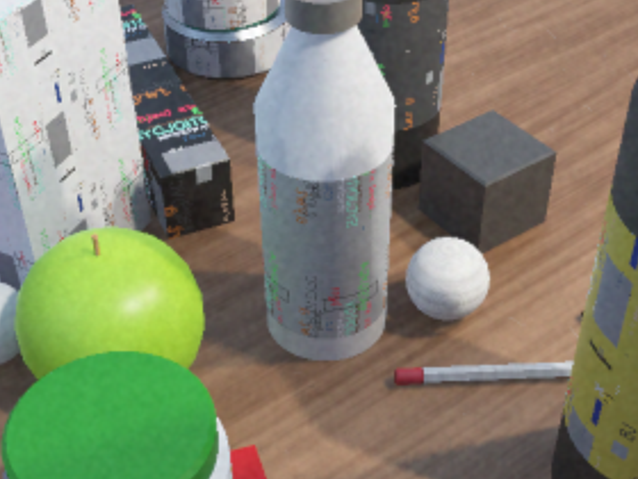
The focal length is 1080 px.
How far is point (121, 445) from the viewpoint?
0.342m

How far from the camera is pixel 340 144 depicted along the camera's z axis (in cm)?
42.8

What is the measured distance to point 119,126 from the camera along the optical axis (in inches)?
20.95

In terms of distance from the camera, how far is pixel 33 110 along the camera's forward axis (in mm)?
467

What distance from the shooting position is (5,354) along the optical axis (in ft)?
1.612

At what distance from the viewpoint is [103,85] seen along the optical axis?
0.510 metres

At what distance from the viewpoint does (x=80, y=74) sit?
491 mm
